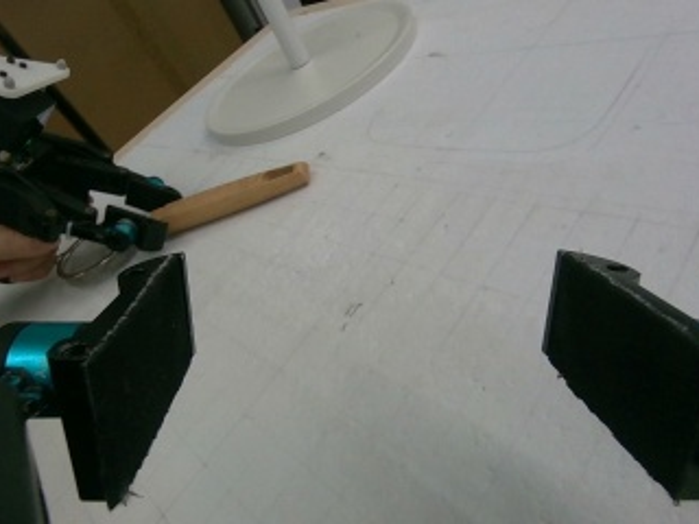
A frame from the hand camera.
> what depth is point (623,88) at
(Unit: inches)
It's about 9.4 in away.
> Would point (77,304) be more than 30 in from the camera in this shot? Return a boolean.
False
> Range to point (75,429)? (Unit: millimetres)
62 mm, roughly.
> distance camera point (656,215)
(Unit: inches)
Close to 7.2 in.
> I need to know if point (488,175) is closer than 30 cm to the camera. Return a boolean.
True
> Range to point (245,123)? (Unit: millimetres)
Looks like 392 mm.
